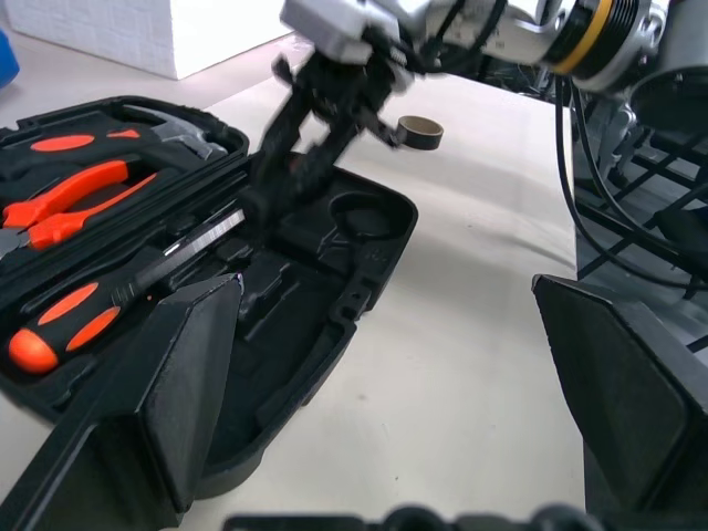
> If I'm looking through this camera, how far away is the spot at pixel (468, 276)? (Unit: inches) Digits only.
12.2
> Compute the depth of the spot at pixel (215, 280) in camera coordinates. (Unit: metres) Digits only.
0.094
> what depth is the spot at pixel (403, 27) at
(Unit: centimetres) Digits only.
22.7
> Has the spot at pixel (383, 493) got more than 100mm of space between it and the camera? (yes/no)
yes
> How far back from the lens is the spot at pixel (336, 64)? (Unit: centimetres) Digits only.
23.4
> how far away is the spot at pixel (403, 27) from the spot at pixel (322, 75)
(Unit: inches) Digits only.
2.0
